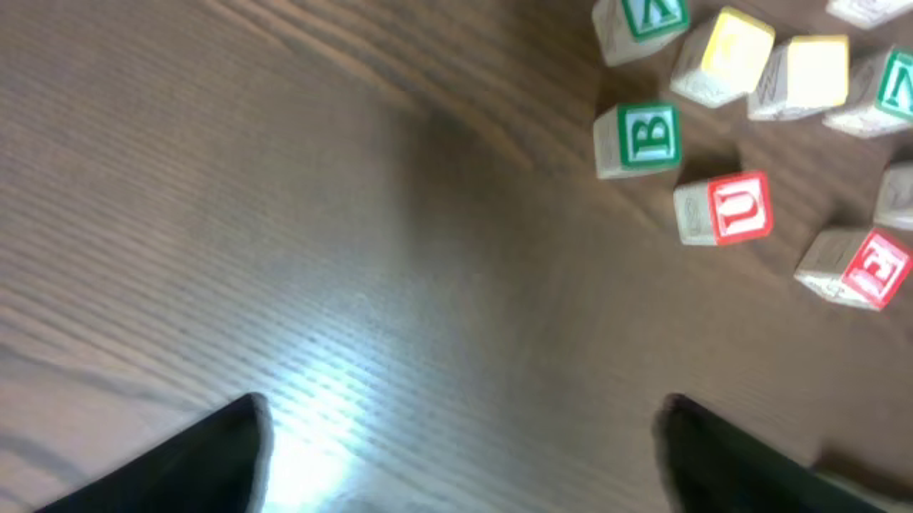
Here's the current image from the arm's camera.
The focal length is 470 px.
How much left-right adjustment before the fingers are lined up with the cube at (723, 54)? 12.6 cm right
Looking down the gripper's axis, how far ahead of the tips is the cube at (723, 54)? 16.7 cm
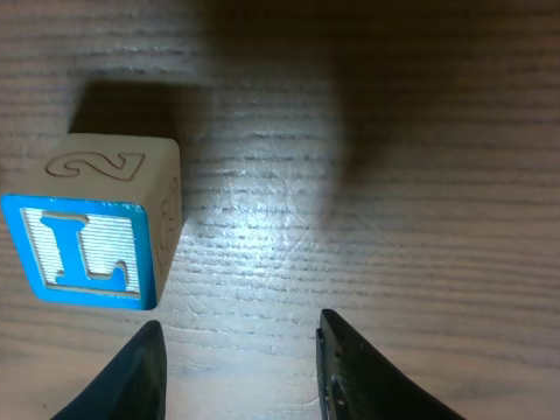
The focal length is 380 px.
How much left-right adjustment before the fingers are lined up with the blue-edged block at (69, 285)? 3.6 cm left
